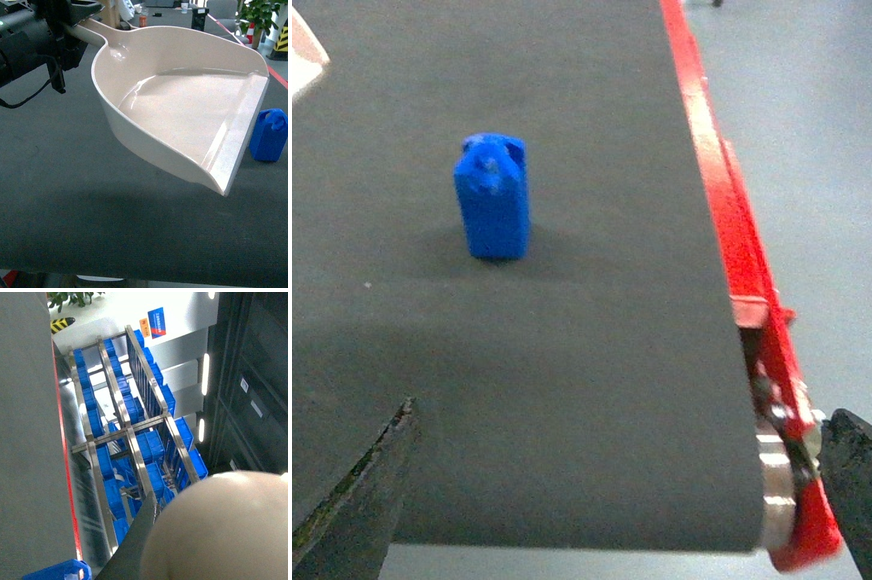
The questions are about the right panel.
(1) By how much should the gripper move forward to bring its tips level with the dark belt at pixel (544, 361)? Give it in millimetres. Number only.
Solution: 200
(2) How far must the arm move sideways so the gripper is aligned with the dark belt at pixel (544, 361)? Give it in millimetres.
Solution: 32 to the left
